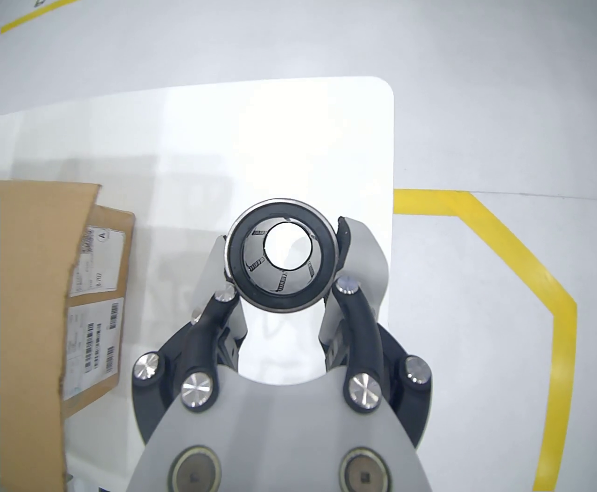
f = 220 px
Quick check: how far is the surface at (x=361, y=43) from the surface at (x=475, y=252) in centimeters? 97.8 centimeters
Of the surface at (x=93, y=203) and the surface at (x=150, y=51), is the latter farther from the camera? Yes
The surface at (x=361, y=43) is how far from the camera in centimeters? 91.3 centimeters
What distance is there between the surface at (x=93, y=203) and the surface at (x=180, y=278) in centimeters? 17.8 centimeters
